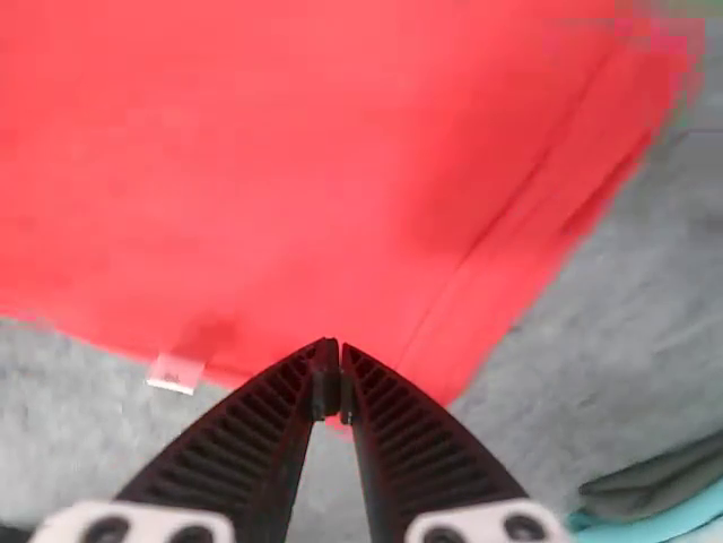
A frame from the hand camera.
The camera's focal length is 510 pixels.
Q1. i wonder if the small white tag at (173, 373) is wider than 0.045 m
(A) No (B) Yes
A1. (A)

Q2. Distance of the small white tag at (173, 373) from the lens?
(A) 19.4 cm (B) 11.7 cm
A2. (A)

